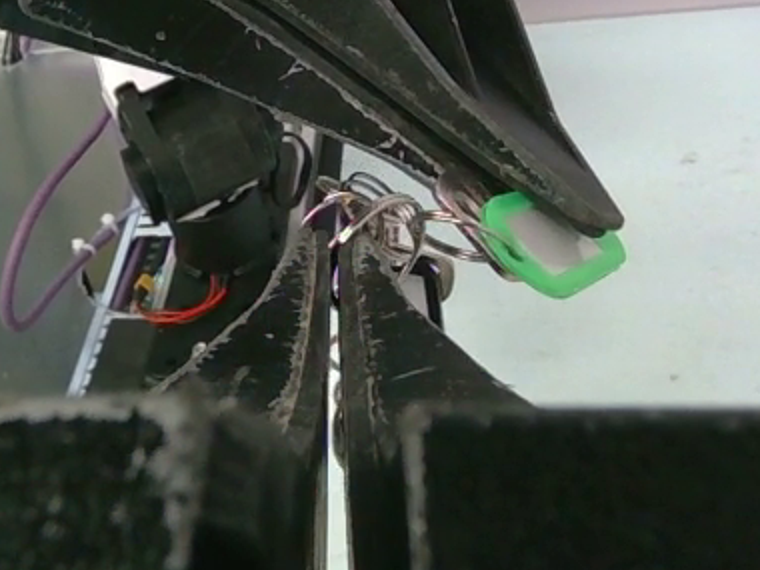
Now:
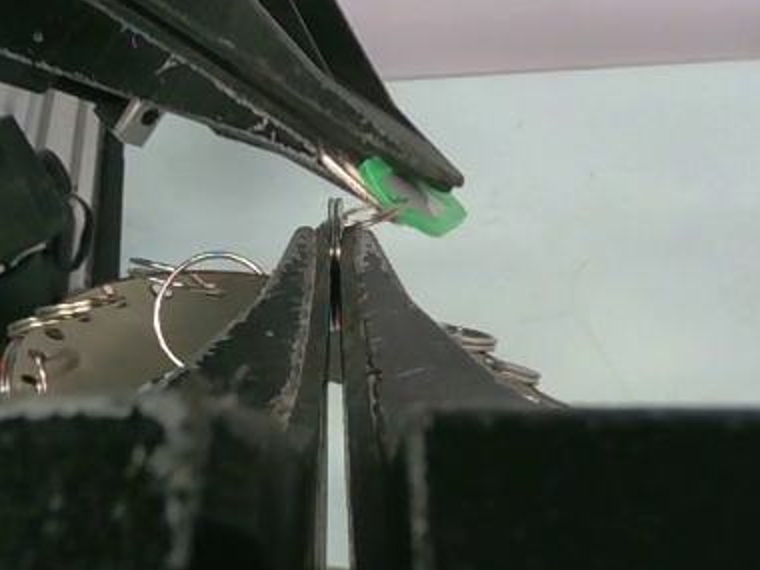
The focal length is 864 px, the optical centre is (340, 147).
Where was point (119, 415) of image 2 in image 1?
on the gripper
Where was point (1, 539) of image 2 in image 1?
on the gripper
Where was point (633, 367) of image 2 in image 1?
out of view
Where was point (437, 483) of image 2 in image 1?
on the gripper
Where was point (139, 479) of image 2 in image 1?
on the gripper
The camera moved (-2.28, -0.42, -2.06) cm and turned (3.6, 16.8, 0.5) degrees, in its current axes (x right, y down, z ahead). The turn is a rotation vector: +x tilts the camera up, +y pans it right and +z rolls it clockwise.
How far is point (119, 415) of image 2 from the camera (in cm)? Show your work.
In image 1: it moves with the camera, so can't triangulate
Depth by eye ≈ 3.5 cm
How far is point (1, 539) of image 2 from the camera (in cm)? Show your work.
In image 1: it moves with the camera, so can't triangulate
Depth by eye ≈ 3.1 cm
